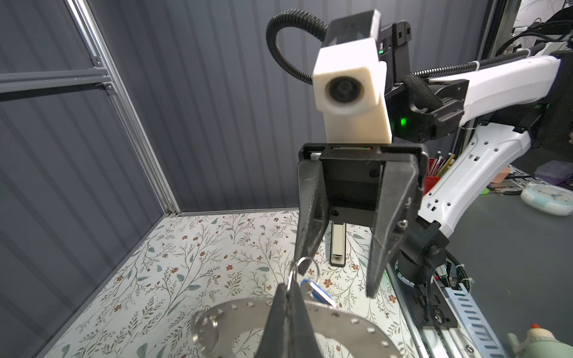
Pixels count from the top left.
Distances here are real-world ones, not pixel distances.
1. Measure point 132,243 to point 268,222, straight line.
Approx. 44.2cm.
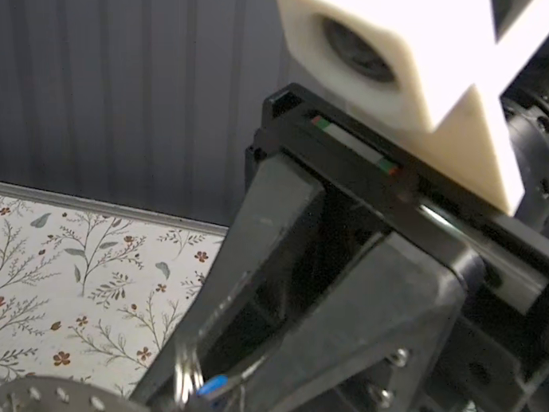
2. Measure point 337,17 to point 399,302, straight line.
Approx. 6.8cm.
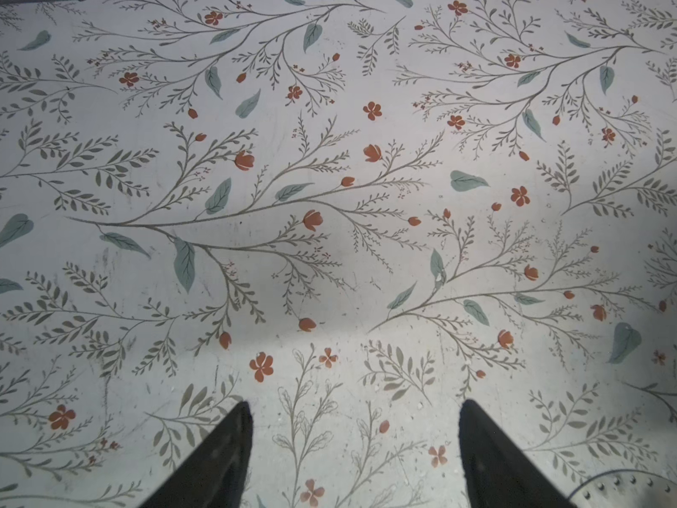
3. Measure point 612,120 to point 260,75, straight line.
Approx. 32.1cm.
